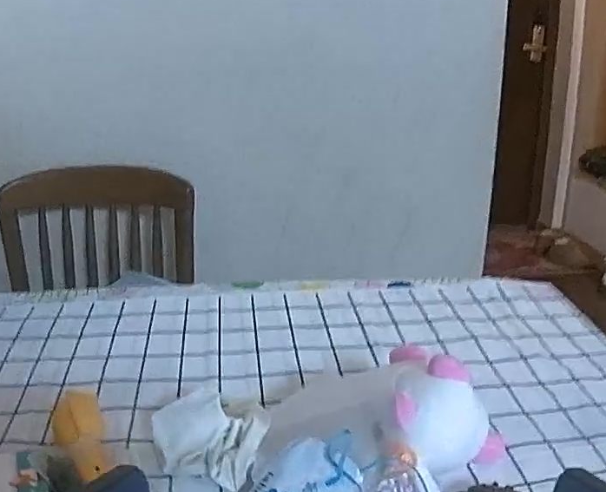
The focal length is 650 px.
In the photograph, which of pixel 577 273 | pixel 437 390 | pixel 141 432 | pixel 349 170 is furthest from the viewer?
pixel 577 273

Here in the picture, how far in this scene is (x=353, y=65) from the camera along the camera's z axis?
1411mm

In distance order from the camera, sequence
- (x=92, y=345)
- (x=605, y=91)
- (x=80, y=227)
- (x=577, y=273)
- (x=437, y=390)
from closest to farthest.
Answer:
(x=437, y=390) < (x=92, y=345) < (x=80, y=227) < (x=577, y=273) < (x=605, y=91)

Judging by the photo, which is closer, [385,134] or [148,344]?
[148,344]

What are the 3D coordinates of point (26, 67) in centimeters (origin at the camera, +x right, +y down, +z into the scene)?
(-60.1, -39.9, 128.1)

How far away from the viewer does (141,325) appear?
69.8 centimetres

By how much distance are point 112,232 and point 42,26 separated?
0.48 meters

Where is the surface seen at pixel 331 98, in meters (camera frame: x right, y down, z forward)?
(0.059, -0.332, 1.426)

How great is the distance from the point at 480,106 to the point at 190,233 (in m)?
0.75

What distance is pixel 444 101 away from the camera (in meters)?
1.47

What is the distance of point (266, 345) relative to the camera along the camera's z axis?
656 mm

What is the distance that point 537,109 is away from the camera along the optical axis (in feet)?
10.43

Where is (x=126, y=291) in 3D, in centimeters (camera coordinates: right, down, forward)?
(-21.8, 5.3, 77.5)

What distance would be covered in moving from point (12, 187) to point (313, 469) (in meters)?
1.10

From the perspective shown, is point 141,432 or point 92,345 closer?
point 141,432

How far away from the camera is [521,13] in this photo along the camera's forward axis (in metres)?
3.01

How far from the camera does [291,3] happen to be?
1341mm

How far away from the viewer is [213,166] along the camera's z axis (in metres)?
1.43

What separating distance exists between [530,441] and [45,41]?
123.7 centimetres

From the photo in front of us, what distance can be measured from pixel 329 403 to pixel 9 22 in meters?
1.19

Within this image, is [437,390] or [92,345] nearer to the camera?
[437,390]

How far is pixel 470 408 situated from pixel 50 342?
453 millimetres

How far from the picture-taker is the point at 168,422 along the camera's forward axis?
0.47 meters
